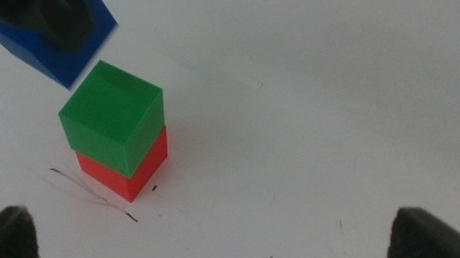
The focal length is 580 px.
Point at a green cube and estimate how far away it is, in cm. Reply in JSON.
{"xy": [111, 115], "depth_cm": 38.0}
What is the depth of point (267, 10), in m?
0.565
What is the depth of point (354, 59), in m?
0.529
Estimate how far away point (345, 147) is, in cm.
47.7
